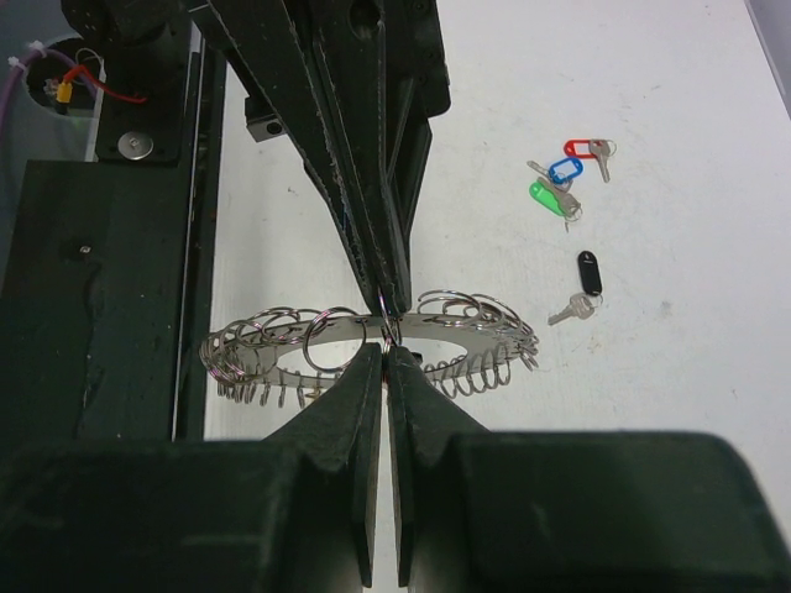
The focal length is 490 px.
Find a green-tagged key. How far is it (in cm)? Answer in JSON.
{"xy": [539, 192], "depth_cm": 51.0}
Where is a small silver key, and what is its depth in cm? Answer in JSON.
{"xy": [581, 308], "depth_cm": 47.3}
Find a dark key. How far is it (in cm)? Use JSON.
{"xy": [588, 266], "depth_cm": 48.7}
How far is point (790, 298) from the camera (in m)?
0.527
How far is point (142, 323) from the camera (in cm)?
39.2
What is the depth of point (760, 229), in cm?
55.3
